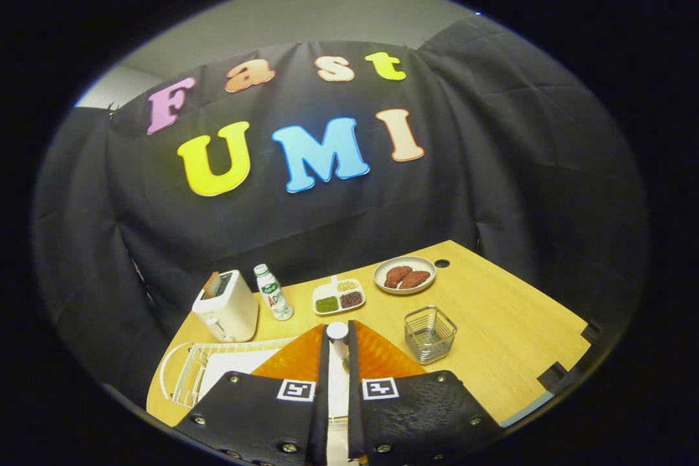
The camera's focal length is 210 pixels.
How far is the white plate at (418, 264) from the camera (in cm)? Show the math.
Real span ≈ 20.4 cm
Edge pixels: (373, 275), (435, 275)
Apparent span = 435 - 373 = 62 px
Depth = focal length × real span / apparent span = 210 × 20.4 / 62 = 69.1 cm
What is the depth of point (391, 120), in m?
0.80
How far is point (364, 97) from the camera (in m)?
0.74
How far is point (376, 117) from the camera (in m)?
0.78
